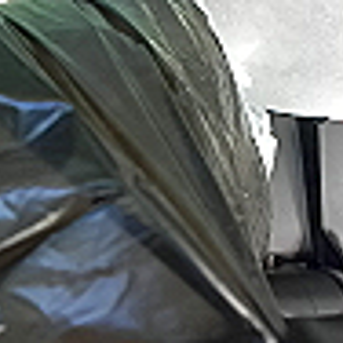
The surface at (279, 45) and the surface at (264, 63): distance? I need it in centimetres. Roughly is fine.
7 cm
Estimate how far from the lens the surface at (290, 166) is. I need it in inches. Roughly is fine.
22 in
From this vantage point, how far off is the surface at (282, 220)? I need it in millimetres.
548 mm
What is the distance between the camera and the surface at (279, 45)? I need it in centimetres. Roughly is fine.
85 cm
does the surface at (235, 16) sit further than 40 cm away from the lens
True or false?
true
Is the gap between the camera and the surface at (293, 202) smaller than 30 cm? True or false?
false
